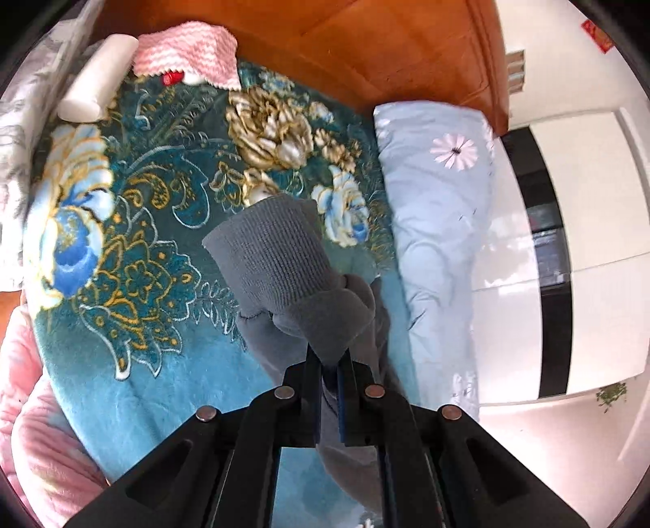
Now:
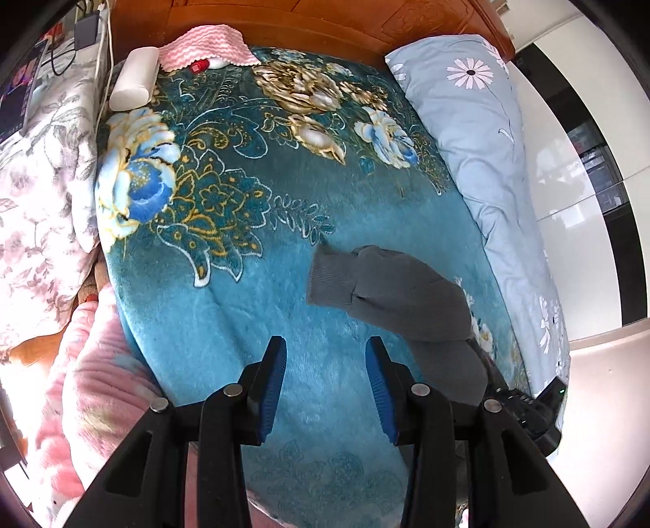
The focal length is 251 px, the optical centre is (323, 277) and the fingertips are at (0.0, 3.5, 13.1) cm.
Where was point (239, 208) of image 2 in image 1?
[163, 295]
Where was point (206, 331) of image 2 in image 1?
[128, 421]
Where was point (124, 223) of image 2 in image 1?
[48, 291]
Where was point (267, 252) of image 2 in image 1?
[186, 348]
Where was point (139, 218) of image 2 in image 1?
[63, 290]
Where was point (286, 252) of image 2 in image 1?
[206, 349]
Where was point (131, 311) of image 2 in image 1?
[58, 389]
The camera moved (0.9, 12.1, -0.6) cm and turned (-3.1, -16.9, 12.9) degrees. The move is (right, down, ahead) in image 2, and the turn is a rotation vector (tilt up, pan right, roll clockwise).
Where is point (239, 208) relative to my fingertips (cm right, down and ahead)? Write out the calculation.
In image 1: (163, 295)
Lens distortion: too large to triangulate
Depth by eye: about 28.4 cm
Right of the camera: about -10.3 cm
Down from the camera: about -8.4 cm
Offset = (right, down, depth) - fingertips = (-10.3, -8.4, 28.4) - (0.0, 3.5, 13.1) = (-10.3, -11.9, 15.3) cm
If I closed now, would that point be between the fingertips? no
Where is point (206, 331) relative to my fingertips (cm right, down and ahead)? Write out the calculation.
In image 1: (128, 421)
Lens distortion: too large to triangulate
Depth by eye: about 23.0 cm
Right of the camera: about -11.8 cm
Down from the camera: about 5.5 cm
Offset = (right, down, depth) - fingertips = (-11.8, 5.5, 23.0) - (0.0, 3.5, 13.1) = (-11.8, 2.0, 9.9) cm
If I closed now, would that point be between the fingertips? no
